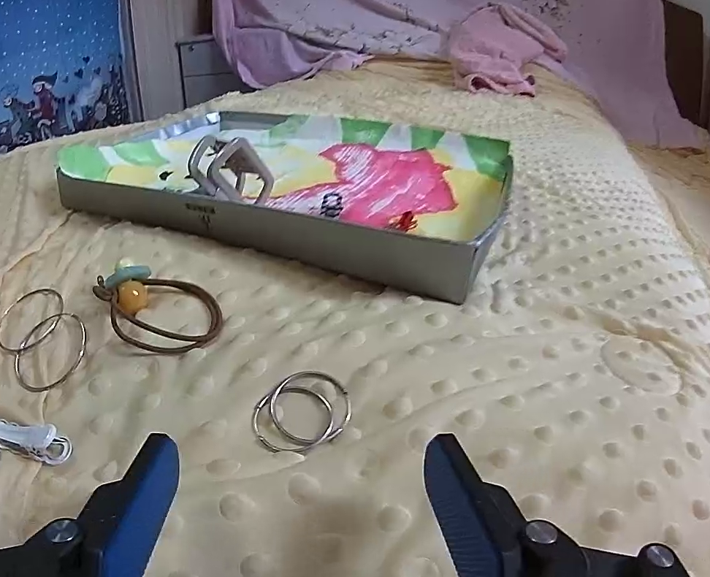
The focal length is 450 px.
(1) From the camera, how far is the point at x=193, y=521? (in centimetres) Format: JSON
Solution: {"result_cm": 11}
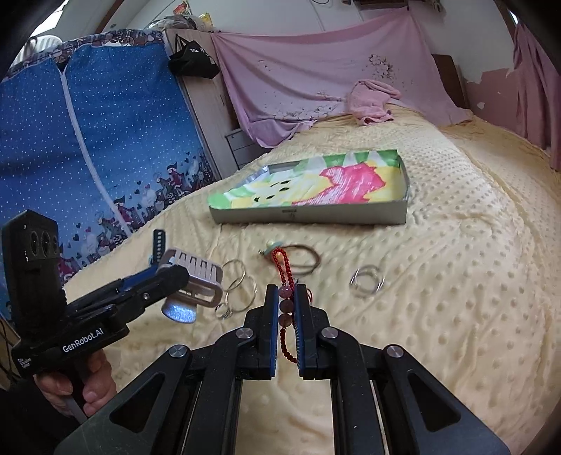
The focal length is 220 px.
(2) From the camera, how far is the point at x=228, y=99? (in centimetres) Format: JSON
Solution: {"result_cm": 146}
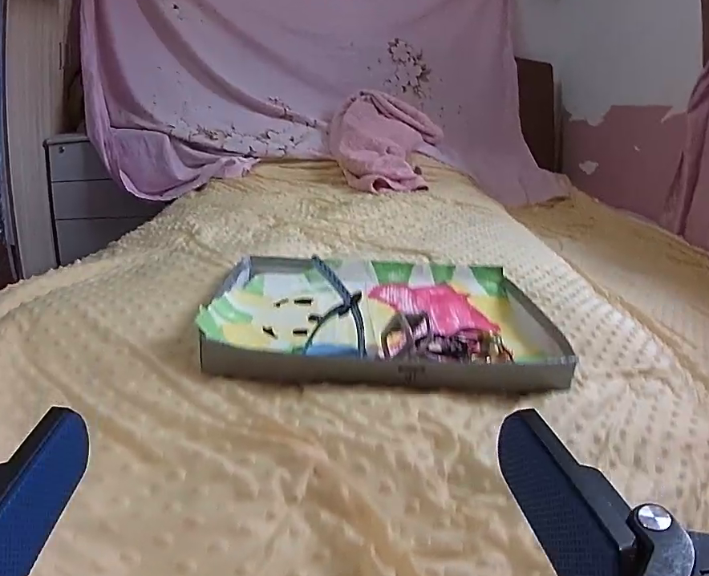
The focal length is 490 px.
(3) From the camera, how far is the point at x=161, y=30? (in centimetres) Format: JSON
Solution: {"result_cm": 148}
